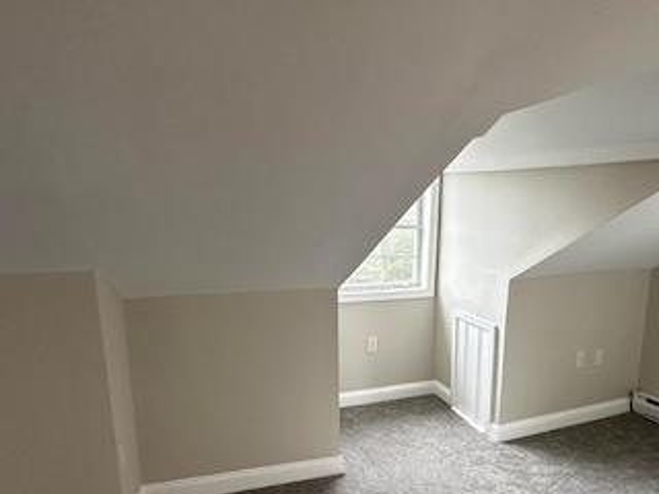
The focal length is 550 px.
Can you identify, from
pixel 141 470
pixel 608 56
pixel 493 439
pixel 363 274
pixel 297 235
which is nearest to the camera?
pixel 608 56

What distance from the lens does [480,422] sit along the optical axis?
3330mm

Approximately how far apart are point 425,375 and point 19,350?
2714mm

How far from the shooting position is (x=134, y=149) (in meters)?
1.58

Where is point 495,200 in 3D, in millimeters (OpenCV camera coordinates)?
(1020, -263, 3319)

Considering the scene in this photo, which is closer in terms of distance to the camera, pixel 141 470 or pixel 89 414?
pixel 89 414

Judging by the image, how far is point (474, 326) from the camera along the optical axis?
3429mm

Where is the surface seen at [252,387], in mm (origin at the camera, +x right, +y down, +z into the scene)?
(-367, 711, 2710)

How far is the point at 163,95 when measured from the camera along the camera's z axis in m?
1.40

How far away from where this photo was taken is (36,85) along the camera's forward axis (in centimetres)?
132

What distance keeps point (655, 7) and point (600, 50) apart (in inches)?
6.0

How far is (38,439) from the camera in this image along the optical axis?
217 centimetres

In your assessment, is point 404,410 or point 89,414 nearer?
point 89,414

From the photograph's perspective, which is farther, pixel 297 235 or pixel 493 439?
pixel 493 439

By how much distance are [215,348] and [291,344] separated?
361 millimetres

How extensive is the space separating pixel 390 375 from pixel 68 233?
258 cm

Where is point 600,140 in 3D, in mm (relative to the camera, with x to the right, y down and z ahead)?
(1108, -419, 2207)

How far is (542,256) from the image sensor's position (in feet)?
9.42

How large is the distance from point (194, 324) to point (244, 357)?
0.91ft

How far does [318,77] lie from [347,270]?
1.33m

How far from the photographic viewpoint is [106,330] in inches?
88.5

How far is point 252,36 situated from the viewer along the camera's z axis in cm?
127

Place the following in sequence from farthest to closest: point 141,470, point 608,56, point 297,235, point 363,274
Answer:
point 363,274
point 141,470
point 297,235
point 608,56
